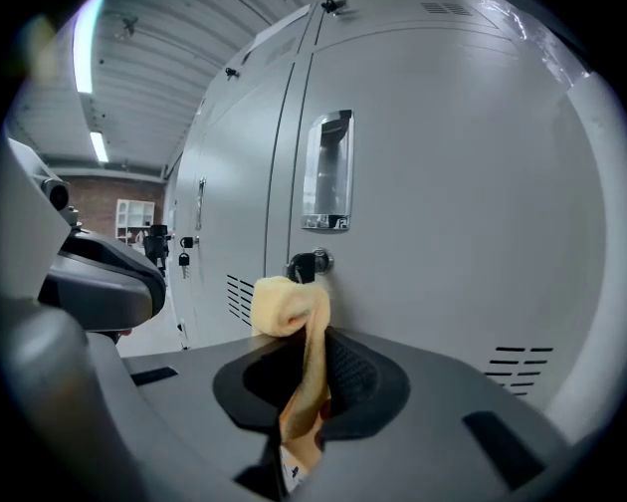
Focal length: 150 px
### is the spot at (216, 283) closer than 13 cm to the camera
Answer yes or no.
no

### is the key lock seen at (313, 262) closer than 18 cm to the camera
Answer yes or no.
yes

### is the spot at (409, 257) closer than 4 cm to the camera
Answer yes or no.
no

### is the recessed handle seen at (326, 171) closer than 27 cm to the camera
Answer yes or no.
yes

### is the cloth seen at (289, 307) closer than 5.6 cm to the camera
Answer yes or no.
no

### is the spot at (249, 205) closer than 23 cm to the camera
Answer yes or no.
yes

